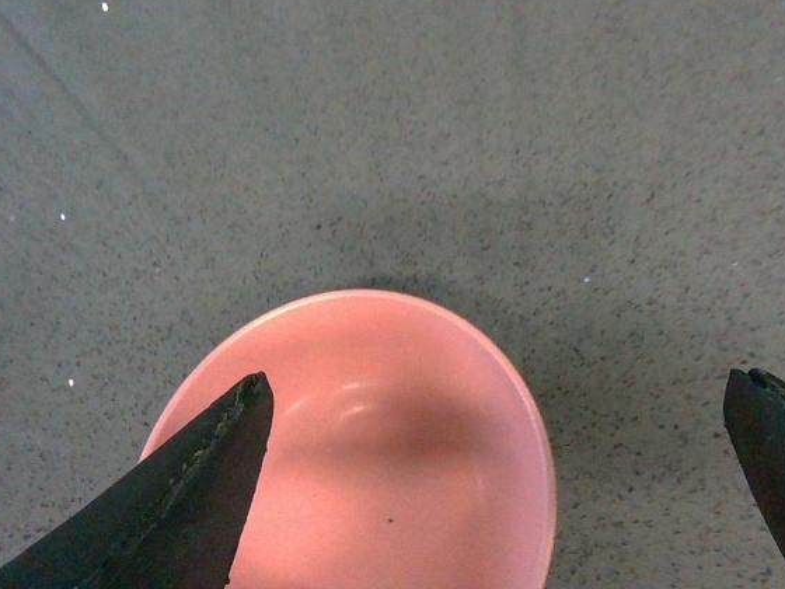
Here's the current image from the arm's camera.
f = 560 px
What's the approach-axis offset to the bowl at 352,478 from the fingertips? 3.2 inches.
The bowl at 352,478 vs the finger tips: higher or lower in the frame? Lower.
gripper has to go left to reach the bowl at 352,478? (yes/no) Yes.
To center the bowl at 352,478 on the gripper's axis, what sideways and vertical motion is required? Left 1.7 inches, then down 5.0 inches.
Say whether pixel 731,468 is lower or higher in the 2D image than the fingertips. Lower.
